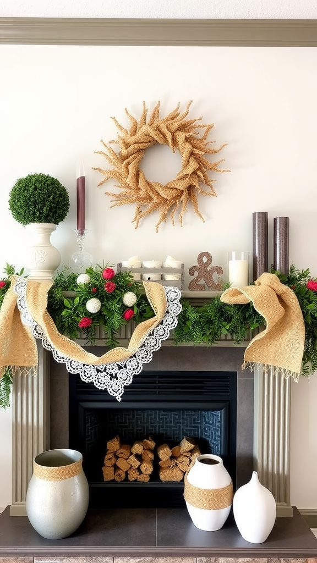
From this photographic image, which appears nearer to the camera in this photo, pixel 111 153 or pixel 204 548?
pixel 204 548

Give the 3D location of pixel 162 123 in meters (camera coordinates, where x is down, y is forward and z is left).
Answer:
(-0.71, 1.84, -0.02)

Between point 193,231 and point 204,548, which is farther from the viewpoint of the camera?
point 193,231

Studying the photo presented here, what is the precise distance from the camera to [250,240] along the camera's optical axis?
75.7 inches

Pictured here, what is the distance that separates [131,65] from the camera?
74.8 inches

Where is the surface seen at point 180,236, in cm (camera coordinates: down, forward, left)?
(-21, 192, -10)

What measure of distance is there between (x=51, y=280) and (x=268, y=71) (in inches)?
54.8

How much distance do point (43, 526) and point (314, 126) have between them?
81.4 inches

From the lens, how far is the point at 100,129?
6.25 feet

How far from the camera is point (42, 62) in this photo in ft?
6.24

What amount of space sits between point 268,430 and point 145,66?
176 centimetres

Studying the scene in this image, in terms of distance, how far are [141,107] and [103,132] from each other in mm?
212

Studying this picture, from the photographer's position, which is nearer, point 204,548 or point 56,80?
point 204,548

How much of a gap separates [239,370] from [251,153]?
102 cm

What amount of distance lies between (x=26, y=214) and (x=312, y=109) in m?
1.39

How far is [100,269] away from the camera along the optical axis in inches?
75.4

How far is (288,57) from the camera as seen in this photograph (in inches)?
75.0

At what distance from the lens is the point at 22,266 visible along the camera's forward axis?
6.25ft

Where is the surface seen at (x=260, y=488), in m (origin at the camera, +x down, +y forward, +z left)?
(0.82, 1.61, -0.40)

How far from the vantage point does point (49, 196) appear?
5.62 ft

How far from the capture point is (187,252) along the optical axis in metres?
1.92
